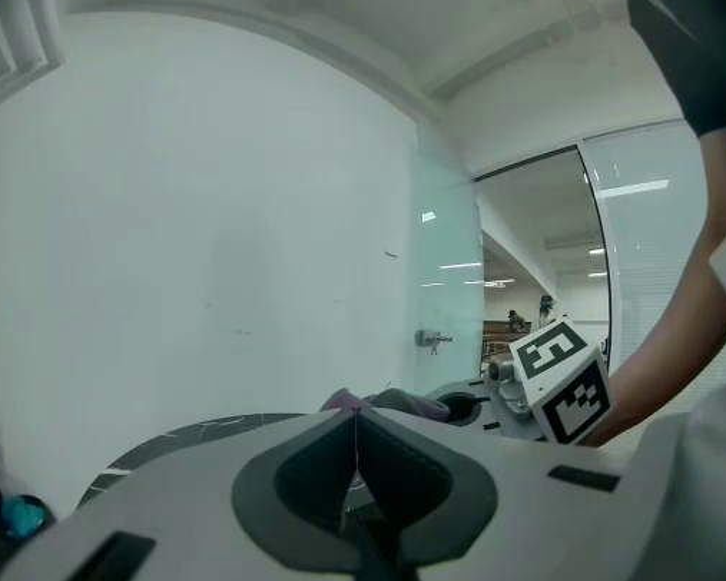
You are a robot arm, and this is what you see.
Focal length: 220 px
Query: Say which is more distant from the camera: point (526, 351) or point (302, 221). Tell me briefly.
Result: Point (302, 221), by depth.
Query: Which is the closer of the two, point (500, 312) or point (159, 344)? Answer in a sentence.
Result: Pretty sure it's point (159, 344).
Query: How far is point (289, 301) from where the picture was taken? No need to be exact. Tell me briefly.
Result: Estimated at 30 inches.
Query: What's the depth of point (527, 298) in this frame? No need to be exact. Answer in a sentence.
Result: I'd estimate 149 inches.
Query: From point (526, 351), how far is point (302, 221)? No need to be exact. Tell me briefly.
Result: 32 inches
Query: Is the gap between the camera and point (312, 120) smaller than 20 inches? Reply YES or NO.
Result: NO
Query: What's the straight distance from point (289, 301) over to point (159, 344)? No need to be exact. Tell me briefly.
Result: Around 18 inches, point to point.
